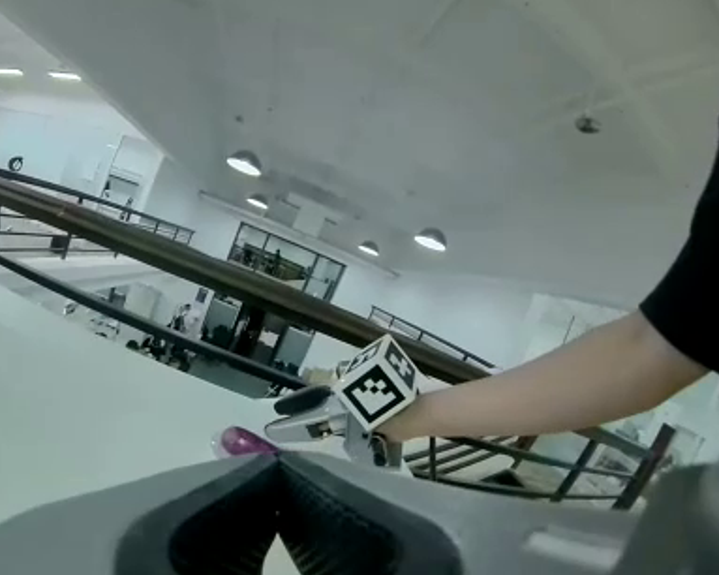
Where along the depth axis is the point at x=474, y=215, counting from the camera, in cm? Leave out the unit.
533.6

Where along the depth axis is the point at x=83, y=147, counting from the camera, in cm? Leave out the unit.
350.0

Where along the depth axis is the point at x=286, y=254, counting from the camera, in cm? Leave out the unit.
753.4

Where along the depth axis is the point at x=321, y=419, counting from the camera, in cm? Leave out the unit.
32.4

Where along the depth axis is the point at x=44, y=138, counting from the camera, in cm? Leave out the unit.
289.3

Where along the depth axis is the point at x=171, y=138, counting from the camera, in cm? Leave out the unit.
389.2

